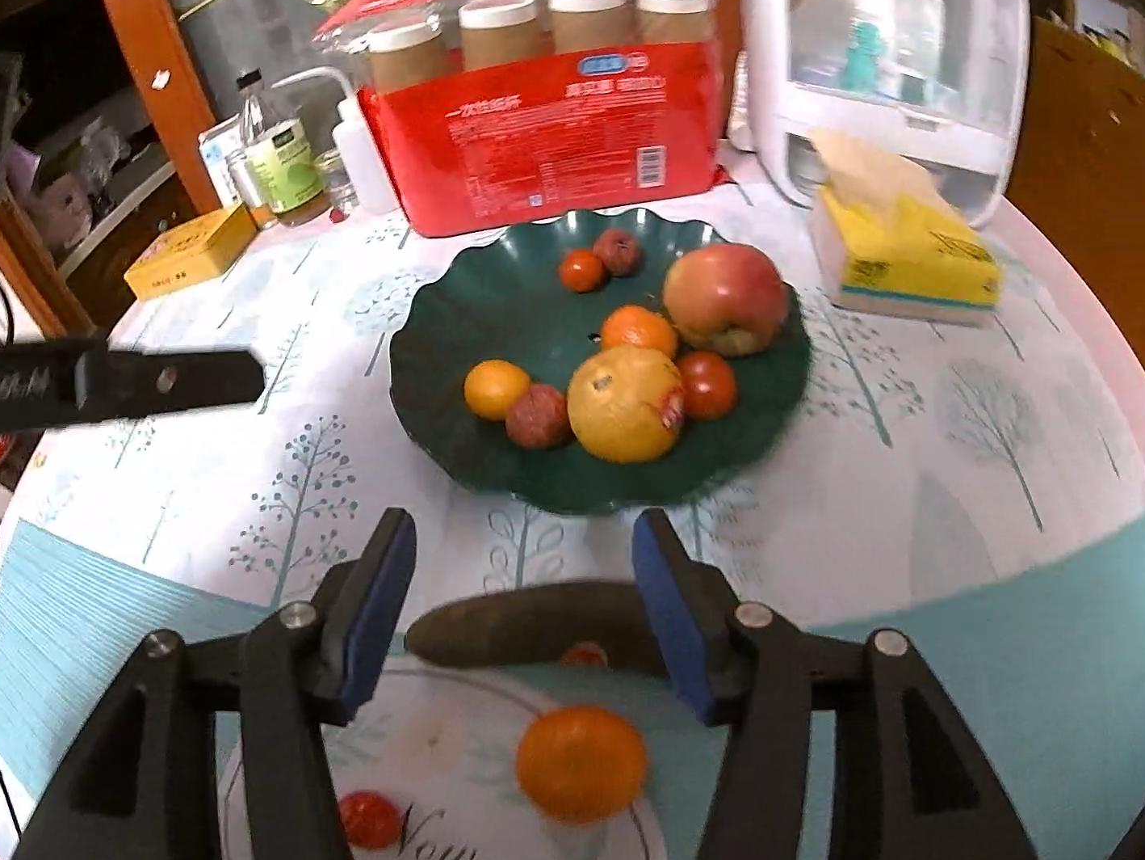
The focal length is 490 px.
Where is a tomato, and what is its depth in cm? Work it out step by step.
Pixel: (707, 378)
Opposite edges: (703, 351), (714, 418)
Size in the image = √((714 - 703)² + (418 - 351)²) = 68 px
Physical size ≈ 3.3 cm
Depth = focal length · physical size / size in the image = 490 · 3.3 / 68 = 23.8 cm
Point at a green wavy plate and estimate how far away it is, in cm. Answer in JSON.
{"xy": [501, 302], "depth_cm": 32.9}
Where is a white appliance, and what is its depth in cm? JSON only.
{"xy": [811, 69], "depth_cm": 30.2}
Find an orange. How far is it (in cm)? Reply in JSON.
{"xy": [582, 761], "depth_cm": 12.5}
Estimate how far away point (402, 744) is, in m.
0.164
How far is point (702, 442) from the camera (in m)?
0.226
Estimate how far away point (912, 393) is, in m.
0.224
